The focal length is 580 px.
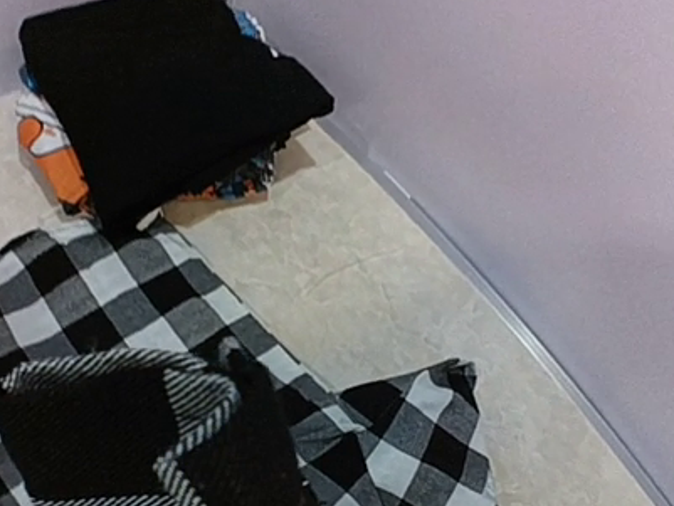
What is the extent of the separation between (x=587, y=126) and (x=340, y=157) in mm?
293

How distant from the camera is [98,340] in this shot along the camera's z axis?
0.451m

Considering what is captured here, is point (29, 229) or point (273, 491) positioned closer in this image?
point (273, 491)

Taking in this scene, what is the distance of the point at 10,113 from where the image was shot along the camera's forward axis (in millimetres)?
593

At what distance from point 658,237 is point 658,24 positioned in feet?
0.545

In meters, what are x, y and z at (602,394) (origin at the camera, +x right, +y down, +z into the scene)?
(0.263, 0.134, 0.512)

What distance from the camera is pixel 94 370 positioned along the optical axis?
7.7cm

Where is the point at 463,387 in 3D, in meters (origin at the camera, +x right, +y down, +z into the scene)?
(0.108, 0.113, 0.472)

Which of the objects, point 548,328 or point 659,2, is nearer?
point 659,2

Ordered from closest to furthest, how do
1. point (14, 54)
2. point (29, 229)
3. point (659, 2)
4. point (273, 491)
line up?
point (273, 491) < point (659, 2) < point (29, 229) < point (14, 54)

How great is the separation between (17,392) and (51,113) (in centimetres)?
52.4

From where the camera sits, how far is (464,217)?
22.96 inches

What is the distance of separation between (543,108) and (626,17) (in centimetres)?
11.3

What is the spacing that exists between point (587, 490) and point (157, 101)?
0.533 m

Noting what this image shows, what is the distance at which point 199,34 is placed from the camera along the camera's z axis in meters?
0.563

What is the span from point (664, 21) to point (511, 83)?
0.156 meters

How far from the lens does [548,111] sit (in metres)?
0.454

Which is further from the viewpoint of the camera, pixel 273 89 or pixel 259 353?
pixel 273 89

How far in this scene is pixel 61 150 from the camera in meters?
0.503

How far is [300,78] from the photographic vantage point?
1.807 feet

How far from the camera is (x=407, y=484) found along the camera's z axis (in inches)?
16.10

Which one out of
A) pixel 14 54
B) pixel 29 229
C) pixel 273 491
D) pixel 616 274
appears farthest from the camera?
pixel 14 54

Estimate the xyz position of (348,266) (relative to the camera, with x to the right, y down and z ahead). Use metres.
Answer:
(0.011, 0.013, 0.554)
